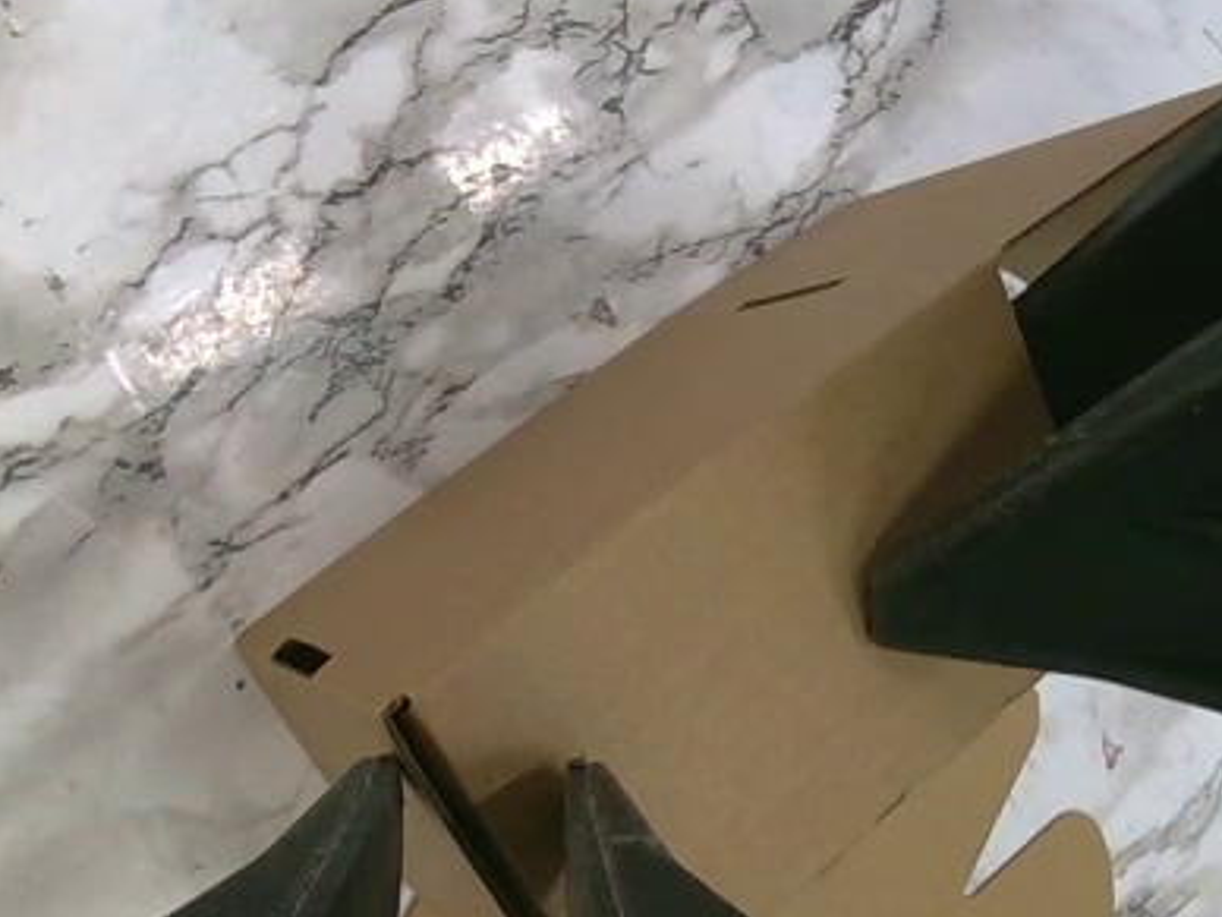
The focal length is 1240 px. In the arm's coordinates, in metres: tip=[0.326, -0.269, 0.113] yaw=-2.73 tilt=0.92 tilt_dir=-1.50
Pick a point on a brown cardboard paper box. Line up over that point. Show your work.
Brown cardboard paper box: pixel (625, 594)
Going straight down, the gripper lands at: (478, 788)
Error right in the picture ≈ 0.018 m
Error up in the picture ≈ 0.023 m
Picture right, in the arm's axes = (cos(yaw), sin(yaw)) = (cos(-2.73), sin(-2.73)) = (-0.916, -0.400)
Picture up, in the arm's axes = (-sin(yaw), cos(yaw)) = (0.400, -0.916)
Move = error right × picture right + error up × picture up = 0.018 × (-0.916, -0.400) + 0.023 × (0.400, -0.916) = (-0.007, -0.028) m
New position = tip + move = (0.326, -0.269) + (-0.007, -0.028) = (0.319, -0.297) m
Length of the move = √((-0.007)² + (-0.028)²) = 0.029 m
Lined up before the move (within 0.02 m)? 0.029 ≥ 0.02, so no
